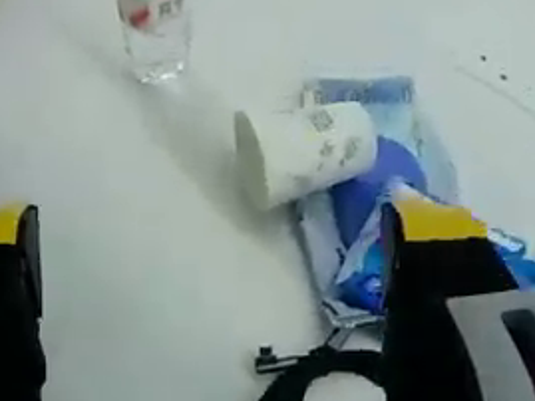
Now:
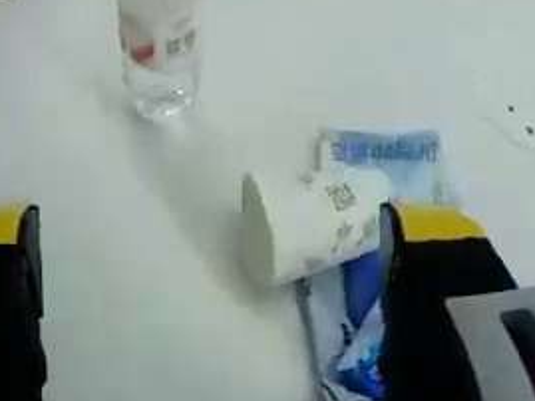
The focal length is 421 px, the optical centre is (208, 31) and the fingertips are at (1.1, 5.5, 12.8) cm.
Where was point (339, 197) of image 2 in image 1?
[319, 122]
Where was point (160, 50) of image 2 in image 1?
[154, 14]
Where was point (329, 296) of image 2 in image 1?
[321, 221]
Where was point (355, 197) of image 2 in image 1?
[333, 121]
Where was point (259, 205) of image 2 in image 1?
[252, 140]
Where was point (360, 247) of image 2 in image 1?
[344, 168]
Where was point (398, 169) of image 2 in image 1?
[378, 111]
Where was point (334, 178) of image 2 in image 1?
[315, 108]
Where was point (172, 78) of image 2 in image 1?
[166, 41]
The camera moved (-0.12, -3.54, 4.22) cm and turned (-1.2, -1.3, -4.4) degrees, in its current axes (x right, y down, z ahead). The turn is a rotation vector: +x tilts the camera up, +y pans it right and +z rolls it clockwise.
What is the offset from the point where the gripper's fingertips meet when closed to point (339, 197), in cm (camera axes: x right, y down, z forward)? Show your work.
Match in image 1: (319, 122)
Lens distortion: too large to triangulate
Depth by eye: about 21.3 cm
Right of the camera: about 7.3 cm
Down from the camera: about 9.3 cm
From the fingertips = (right, down, depth) - fingertips = (7.3, 9.3, 21.3) - (1.1, 5.5, 12.8) = (6.2, 3.8, 8.5) cm
If I closed now, would that point be between the fingertips? no
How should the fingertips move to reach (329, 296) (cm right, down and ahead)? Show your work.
Match in image 1: (321, 221)
Lens distortion: too large to triangulate
Depth by eye: about 21.6 cm
Right of the camera: about 7.5 cm
Down from the camera: about 16.6 cm
From the fingertips = (right, down, depth) - fingertips = (7.5, 16.6, 21.6) - (1.1, 5.5, 12.8) = (6.4, 11.1, 8.8) cm
If I closed now, would that point be between the fingertips? no
